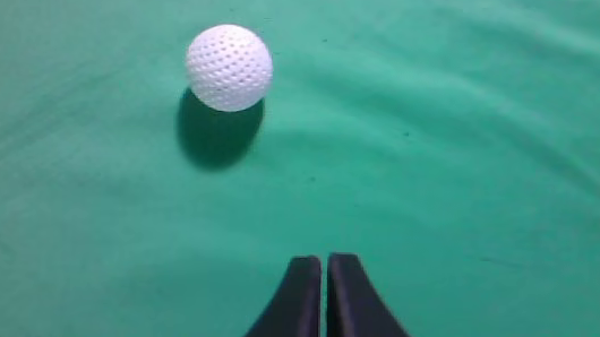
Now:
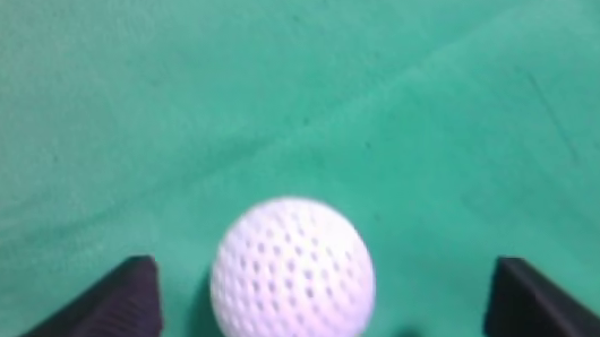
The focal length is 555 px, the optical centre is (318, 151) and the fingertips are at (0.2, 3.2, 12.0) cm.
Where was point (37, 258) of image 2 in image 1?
[89, 94]
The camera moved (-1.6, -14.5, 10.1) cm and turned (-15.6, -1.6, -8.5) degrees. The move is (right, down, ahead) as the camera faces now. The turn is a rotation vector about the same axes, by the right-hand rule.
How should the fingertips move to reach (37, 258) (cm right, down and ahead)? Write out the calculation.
Match in image 1: (89, 94)
Lens distortion: small
Corrected for the turn = (89, 94) rotated by (15.6, 1.6, 8.5) degrees = (113, -101)
Shift in y = -101 − 258 = -359 px
Pixels from centre = -101 − 151 = -252 px
Depth = (focal length × move down − pixels from centre × move ahead) / shift = (555 × (-14.5) − (-252) × 10.1) / (-359) = (-8047.5 − (-2545.2)) / (-359) = -5502.3 / (-359) = 15.3 cm
Right of the camera ≈ -7.6 cm
Down from the camera ≈ 2.9 cm
Offset = (right, down, depth) − fingertips = (-7.6, 2.9, 15.3) − (0.2, 3.2, 12.0) = (-7.8, -0.3, 3.3) cm
Between the fingers? no
